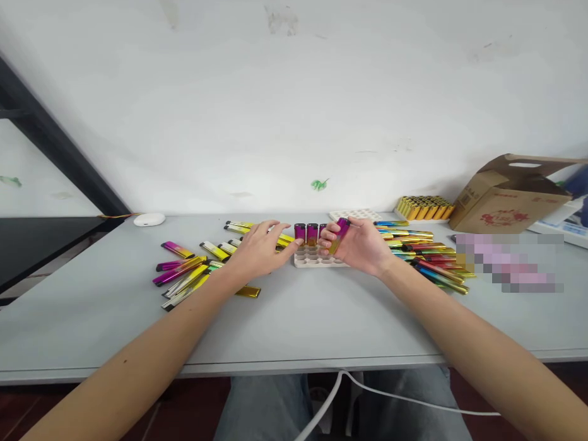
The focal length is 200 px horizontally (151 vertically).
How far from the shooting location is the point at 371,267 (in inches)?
11.07

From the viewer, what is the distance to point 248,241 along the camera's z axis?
1.050 feet

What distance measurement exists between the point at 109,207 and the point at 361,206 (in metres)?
0.637

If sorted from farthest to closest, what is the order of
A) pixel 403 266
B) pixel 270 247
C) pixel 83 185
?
pixel 83 185 → pixel 270 247 → pixel 403 266

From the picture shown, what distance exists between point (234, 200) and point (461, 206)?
54.8 centimetres

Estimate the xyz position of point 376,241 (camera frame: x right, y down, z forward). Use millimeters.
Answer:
(113, 38, 269)

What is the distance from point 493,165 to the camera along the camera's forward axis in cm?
40.2

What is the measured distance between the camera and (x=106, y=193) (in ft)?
1.631

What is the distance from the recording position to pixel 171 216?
0.555 metres

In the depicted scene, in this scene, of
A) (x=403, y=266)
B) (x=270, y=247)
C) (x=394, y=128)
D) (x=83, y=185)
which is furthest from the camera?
(x=83, y=185)

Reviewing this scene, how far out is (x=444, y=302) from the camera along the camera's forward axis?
9.10 inches

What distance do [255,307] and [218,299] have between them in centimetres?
6.4

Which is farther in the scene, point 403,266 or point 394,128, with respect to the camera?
point 394,128

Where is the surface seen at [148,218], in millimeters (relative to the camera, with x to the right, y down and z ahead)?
(-346, -7, 502)

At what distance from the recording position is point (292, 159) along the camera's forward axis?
17.73 inches

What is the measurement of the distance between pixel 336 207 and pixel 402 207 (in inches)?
6.68

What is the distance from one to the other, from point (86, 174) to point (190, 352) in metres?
0.522

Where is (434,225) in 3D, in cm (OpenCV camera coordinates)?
(34.3, 1.7, 47.2)

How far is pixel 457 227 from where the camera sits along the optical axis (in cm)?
45.4

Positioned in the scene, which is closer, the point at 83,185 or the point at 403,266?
the point at 403,266

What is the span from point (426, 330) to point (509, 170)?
0.452 metres

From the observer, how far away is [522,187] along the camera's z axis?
0.400 m
